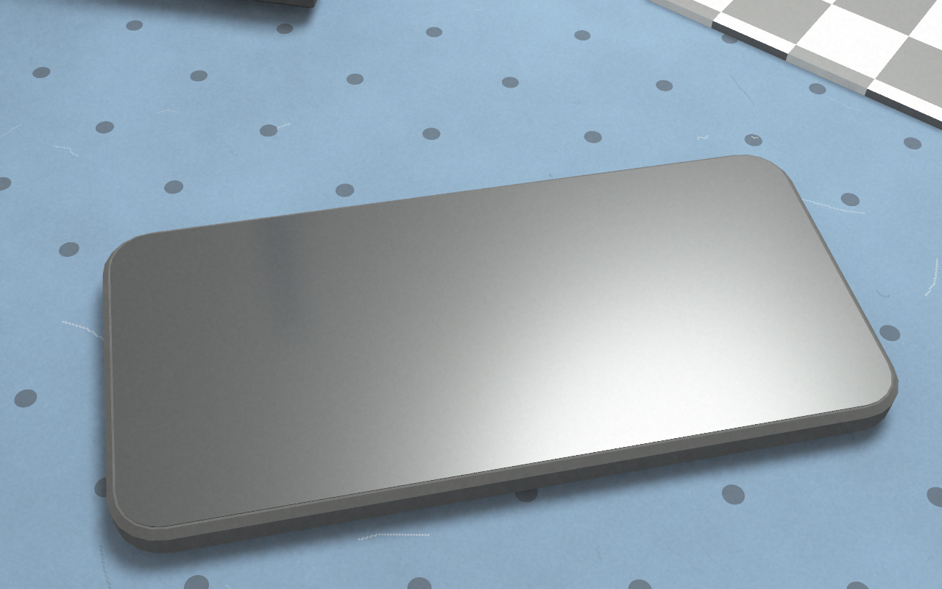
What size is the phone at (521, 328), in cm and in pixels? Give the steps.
Real size ≈ 16.0 cm
Edges: (104, 402), (841, 272)
Size in the image = √((841 − 104)² + (402 − 272)²) = 748 px
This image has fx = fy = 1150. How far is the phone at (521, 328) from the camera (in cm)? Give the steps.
Depth = focal length × real size / size in the image = 1150 × 16.0 / 748 = 24.6 cm
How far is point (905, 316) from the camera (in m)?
0.26
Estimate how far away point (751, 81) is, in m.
0.31
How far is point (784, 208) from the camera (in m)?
0.27
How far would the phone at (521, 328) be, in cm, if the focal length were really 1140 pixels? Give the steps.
Depth = focal length × real size / size in the image = 1140 × 16.0 / 748 = 24.4 cm
